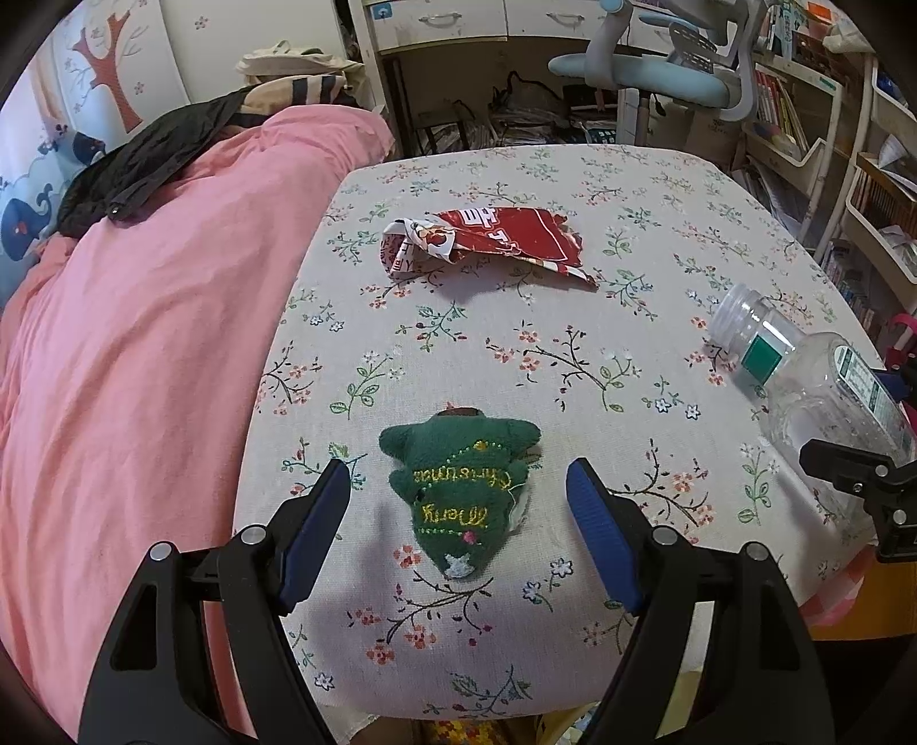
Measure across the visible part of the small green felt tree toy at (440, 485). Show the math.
Physical size ≈ 4.9 cm
Endpoints: (393, 470), (514, 508)
Size in the image = √((514 - 393)² + (508 - 470)²) = 127 px
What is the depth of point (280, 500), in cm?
14.9
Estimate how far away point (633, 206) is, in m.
0.271
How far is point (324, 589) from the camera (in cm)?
12.2
